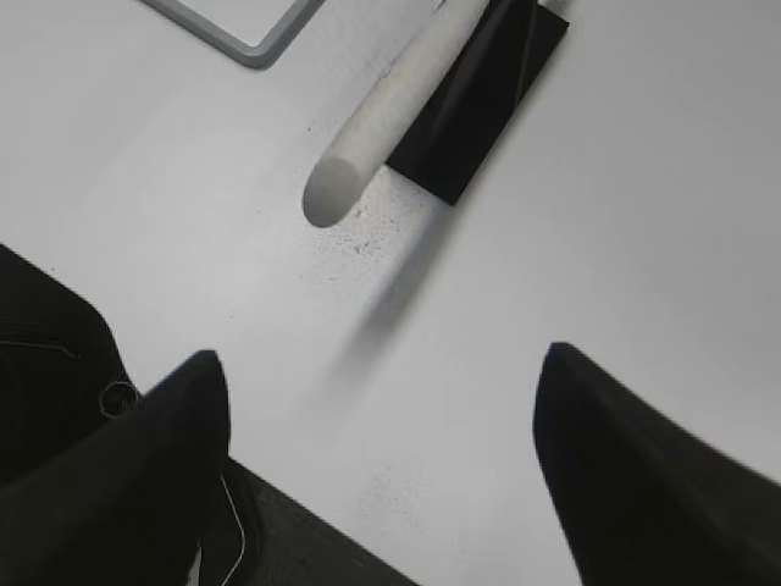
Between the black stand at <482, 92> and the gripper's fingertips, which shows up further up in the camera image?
the black stand at <482, 92>
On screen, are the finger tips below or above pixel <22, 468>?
above
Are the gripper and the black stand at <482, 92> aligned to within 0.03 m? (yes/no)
no
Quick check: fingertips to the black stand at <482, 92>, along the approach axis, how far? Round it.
~0.28 m
